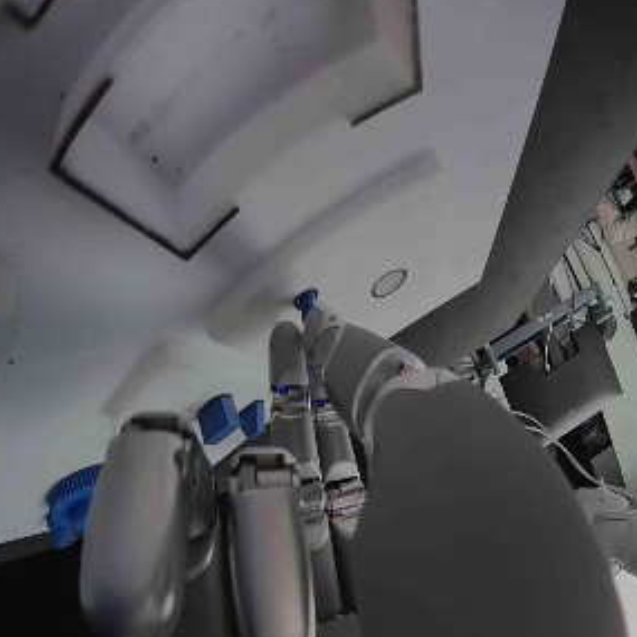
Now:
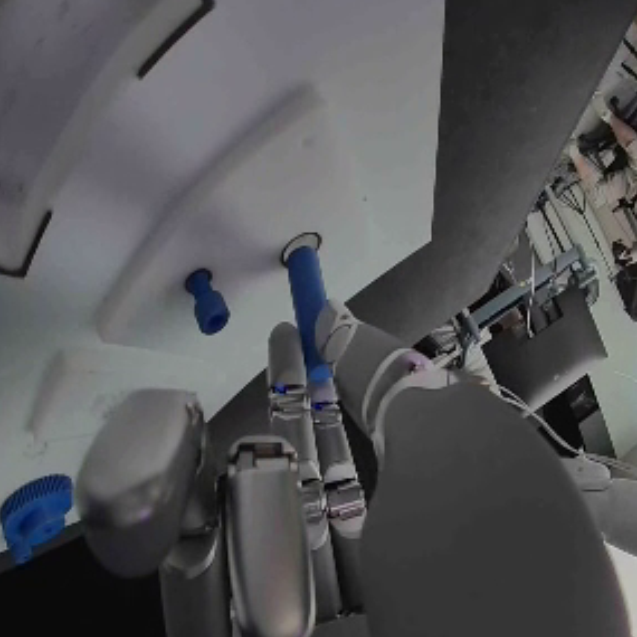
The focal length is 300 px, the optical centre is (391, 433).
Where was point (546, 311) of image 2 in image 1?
[563, 347]
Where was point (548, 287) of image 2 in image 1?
[566, 322]
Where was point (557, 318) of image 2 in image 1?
[574, 354]
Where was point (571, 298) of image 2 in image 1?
[588, 334]
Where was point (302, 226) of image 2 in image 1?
[396, 265]
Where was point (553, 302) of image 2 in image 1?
[570, 338]
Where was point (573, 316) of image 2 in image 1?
[589, 352]
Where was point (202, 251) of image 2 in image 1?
[312, 274]
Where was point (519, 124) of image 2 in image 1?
[567, 186]
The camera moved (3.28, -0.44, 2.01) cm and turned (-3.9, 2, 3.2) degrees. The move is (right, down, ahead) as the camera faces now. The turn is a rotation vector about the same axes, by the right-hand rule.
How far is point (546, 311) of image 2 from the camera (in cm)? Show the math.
Same point in image 1: (563, 347)
Lens distortion: too large to triangulate
Depth ≈ 132.2 cm
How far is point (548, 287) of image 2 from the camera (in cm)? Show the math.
Same point in image 1: (566, 322)
Lens distortion: too large to triangulate
Depth ≈ 131.5 cm
